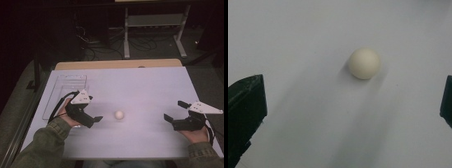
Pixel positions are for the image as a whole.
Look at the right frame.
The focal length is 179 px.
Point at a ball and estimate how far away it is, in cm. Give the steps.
Position in the image: (363, 64)
Edges: (347, 63), (380, 63)
Size in pixels = 380 - 347 = 33 px
Actual size ≈ 4.1 cm
Distance = focal length × actual size / size in pixels = 179 × 4.1 / 33 = 22.2 cm
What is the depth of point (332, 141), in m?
0.206
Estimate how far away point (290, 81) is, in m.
0.252
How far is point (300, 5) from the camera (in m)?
0.340
